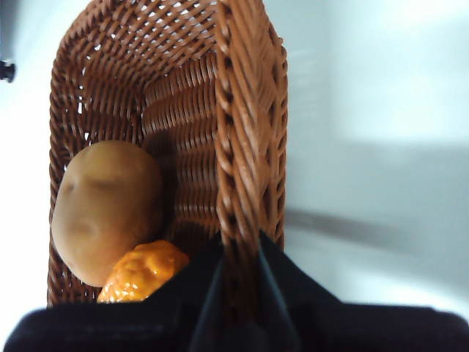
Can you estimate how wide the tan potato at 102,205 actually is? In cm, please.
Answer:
7.8 centimetres.
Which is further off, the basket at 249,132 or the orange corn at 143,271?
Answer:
The orange corn.
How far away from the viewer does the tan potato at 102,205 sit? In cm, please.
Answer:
18.9 centimetres.
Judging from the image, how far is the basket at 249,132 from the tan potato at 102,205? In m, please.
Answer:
0.117 metres.
